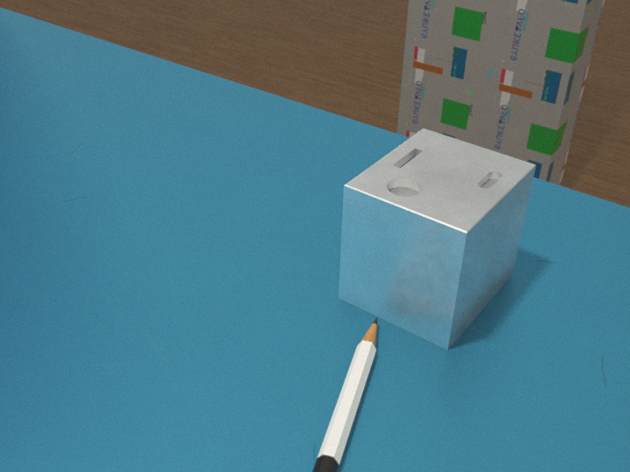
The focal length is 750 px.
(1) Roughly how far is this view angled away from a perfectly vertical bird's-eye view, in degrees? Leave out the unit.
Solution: 55
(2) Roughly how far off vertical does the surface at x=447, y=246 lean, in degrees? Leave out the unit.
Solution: 0
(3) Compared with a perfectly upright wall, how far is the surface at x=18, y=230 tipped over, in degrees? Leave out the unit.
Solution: 90
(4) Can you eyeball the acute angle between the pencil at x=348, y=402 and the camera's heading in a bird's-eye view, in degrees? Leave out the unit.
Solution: 15
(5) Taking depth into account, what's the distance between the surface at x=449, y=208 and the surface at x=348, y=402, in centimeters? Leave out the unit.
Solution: 10
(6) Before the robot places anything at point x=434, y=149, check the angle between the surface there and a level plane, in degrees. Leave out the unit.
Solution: 0
